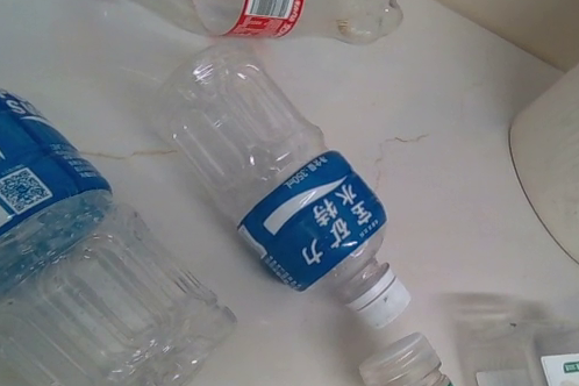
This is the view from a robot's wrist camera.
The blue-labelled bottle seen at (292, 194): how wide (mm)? 62
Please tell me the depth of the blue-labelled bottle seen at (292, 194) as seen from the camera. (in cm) 21.3
